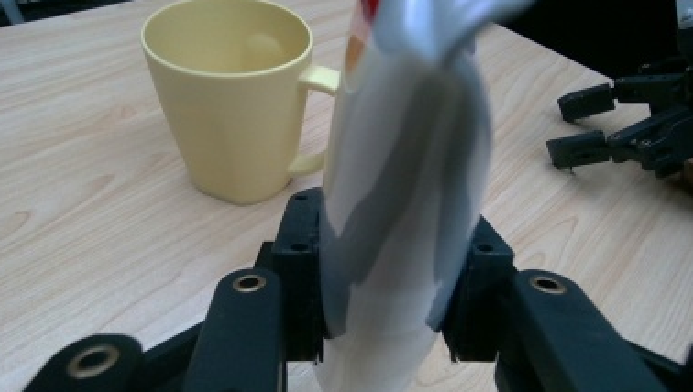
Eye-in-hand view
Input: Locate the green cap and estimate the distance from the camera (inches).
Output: not found
Input: Straight-line distance, the spot at pixel (677, 167) to the spot at pixel (578, 85), in inches? Digits only.
Output: 6.1
Input: Depth reading at the spot at pixel (160, 292), in inches? Digits only.
Output: 8.3
